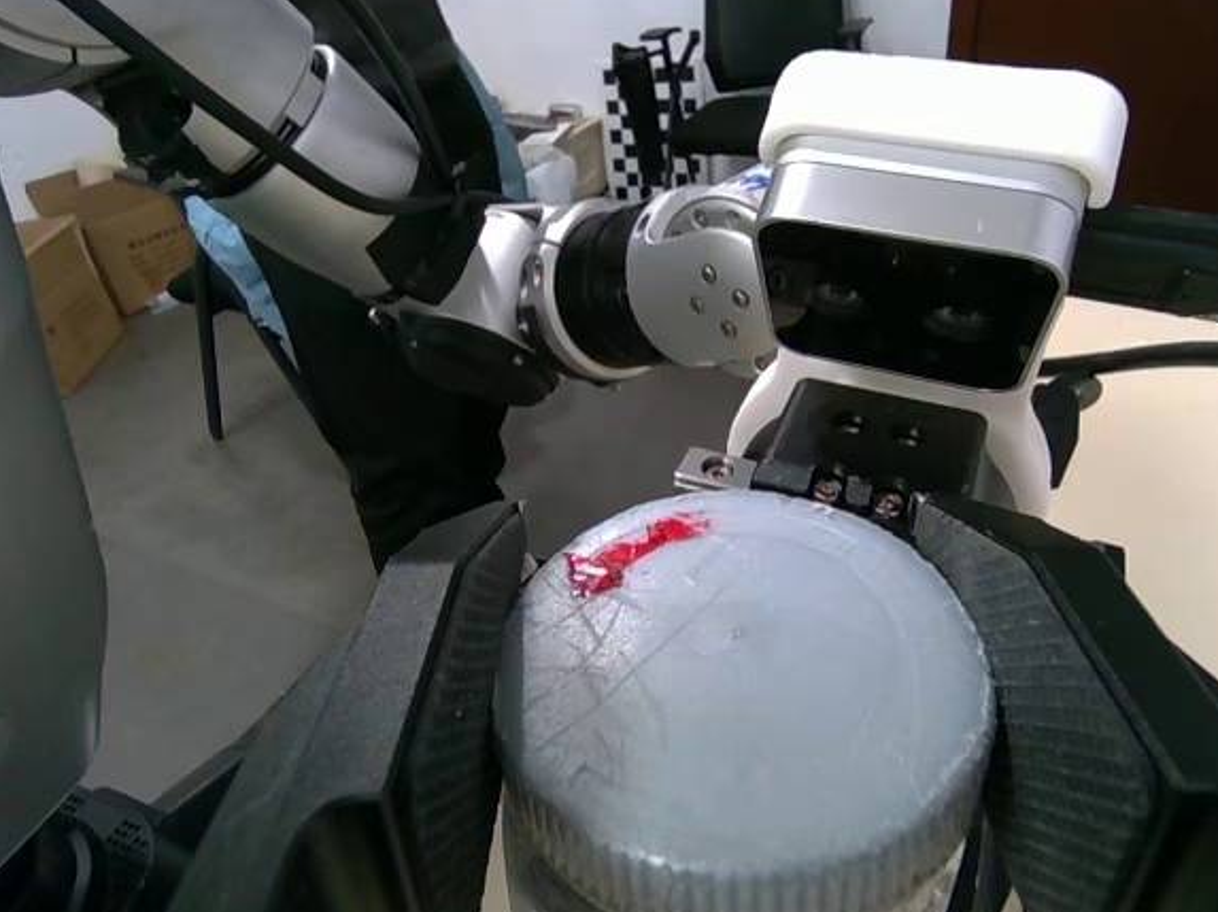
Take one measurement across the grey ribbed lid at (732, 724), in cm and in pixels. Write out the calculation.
Actual span ~ 4.4 cm
Edges: (496, 724), (993, 724)
Span in pixels = 993 - 496 = 497 px
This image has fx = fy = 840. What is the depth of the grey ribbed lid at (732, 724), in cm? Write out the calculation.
Depth = focal length * actual span / span in pixels = 840 * 4.4 / 497 = 7.4 cm
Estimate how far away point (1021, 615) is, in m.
0.075
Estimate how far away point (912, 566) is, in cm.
8.6
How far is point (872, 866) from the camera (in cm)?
6.5
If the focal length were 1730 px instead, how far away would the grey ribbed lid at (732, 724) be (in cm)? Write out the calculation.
Depth = focal length * actual span / span in pixels = 1730 * 4.4 / 497 = 15.3 cm
